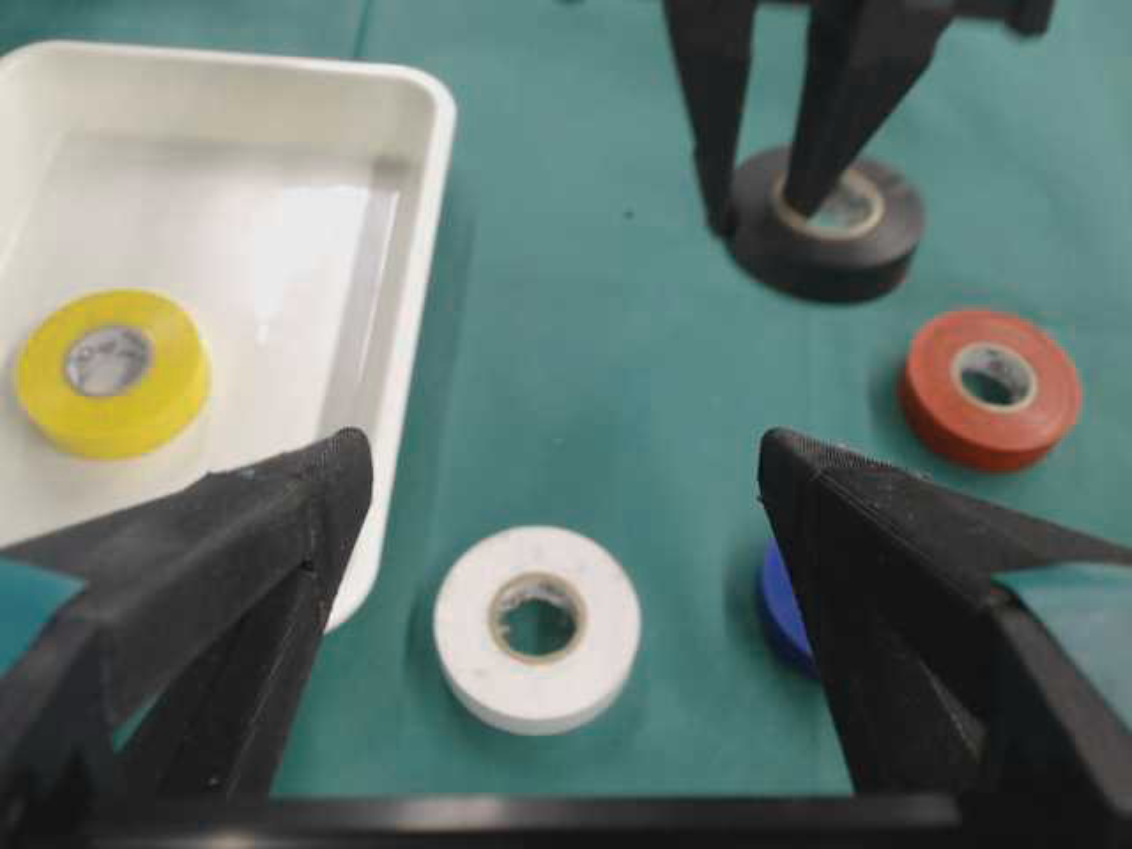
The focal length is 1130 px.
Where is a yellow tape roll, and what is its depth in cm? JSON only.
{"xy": [112, 372], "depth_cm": 46.9}
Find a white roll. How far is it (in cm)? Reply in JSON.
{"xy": [524, 694], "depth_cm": 40.0}
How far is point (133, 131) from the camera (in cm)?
55.9
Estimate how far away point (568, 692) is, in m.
0.401
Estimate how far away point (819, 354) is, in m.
0.507
